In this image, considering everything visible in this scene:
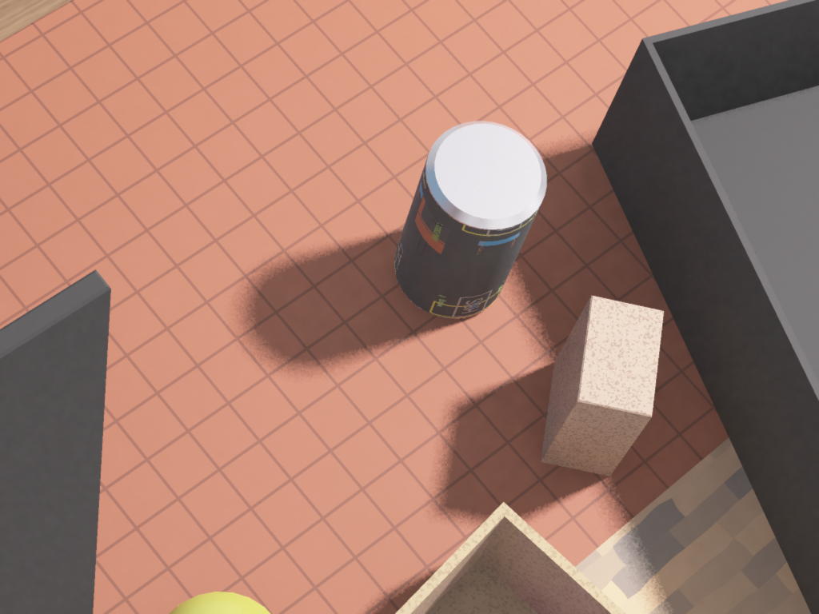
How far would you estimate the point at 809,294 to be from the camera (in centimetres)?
121.8

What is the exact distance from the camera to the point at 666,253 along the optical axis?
118.4cm

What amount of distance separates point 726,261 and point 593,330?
0.088 m

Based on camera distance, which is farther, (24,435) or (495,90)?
(495,90)

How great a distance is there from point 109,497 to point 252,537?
8.1 centimetres

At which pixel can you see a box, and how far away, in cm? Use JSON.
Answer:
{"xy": [602, 386], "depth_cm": 107.3}

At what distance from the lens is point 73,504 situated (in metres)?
0.777

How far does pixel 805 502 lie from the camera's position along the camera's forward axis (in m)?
1.103

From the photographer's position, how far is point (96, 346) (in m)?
0.653

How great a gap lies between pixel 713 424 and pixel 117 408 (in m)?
0.342

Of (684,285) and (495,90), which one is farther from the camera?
(495,90)

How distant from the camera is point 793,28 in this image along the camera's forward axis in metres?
1.189

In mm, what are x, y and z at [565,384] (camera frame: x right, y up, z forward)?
(86, -43, 1117)

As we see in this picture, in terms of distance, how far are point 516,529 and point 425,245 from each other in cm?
16.9

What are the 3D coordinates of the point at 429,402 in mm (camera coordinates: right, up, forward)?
(11, -54, 1154)

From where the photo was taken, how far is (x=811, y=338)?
1.206 m

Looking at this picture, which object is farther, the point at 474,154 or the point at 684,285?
the point at 684,285

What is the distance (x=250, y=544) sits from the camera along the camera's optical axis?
3.617 feet
